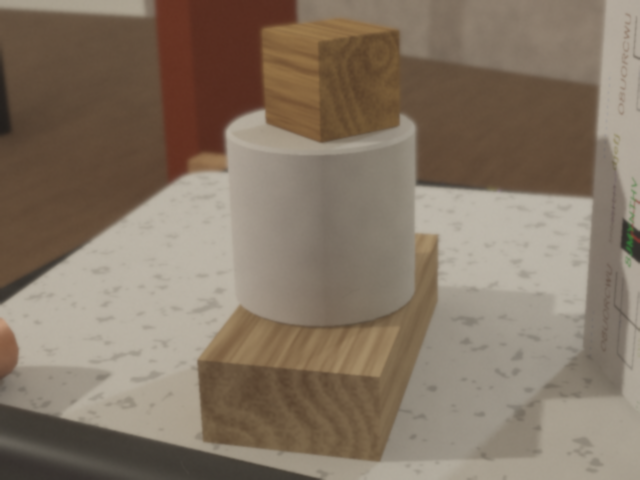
Input: What is the depth value of the cylinder near [321, 223]?
a) 9.0 cm
b) 14.0 cm
c) 34.1 cm
d) 21.9 cm
Output: c
Input: Checking: how far is the block near [331, 78] from my camera right now?
a) 33.5 cm
b) 23.2 cm
Output: a
Input: Can you see whether point [627, 264] or point [463, 14] is farther from the camera?
a) point [463, 14]
b) point [627, 264]
Output: a
Input: Is point [243, 450] less than 20 cm from the camera?
a) No
b) Yes
Output: a
Input: Need to know how much deeper point [149, 341] is than point [639, 110].
a) 7.9 cm
b) 14.3 cm
Output: a
Input: How far back from the lens is point [616, 177]?
a) 35.8 cm
b) 17.0 cm
Output: a
Input: What's the depth of point [635, 193] in this frame?
a) 34.4 cm
b) 265.3 cm
c) 134.3 cm
d) 68.0 cm
Output: a
